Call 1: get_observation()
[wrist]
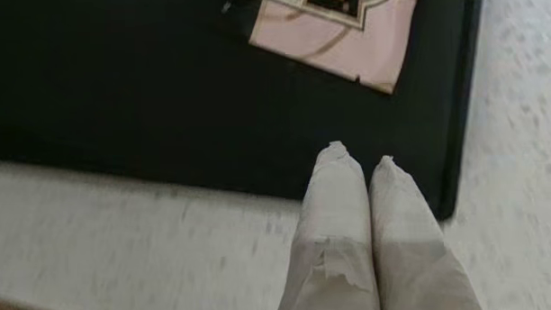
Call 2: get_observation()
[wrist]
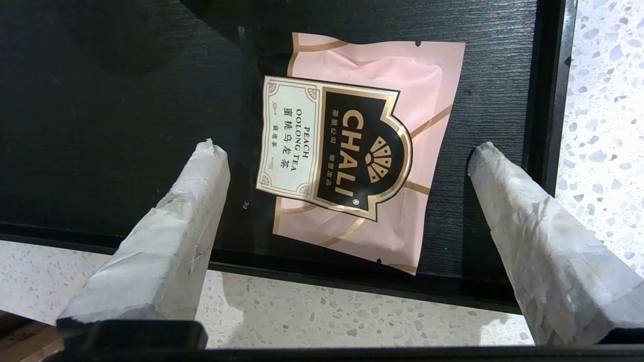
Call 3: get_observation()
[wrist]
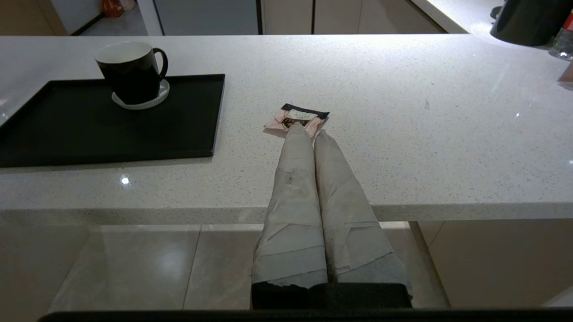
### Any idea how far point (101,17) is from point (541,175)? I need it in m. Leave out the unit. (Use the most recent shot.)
4.753

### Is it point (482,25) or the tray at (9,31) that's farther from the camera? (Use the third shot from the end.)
tray at (9,31)

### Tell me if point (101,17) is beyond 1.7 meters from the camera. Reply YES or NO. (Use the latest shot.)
YES

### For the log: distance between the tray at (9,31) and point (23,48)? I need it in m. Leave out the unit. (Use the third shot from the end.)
0.012

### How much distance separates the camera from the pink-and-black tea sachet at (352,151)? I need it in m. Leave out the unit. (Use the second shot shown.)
0.129

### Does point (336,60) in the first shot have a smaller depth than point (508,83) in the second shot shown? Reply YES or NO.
NO

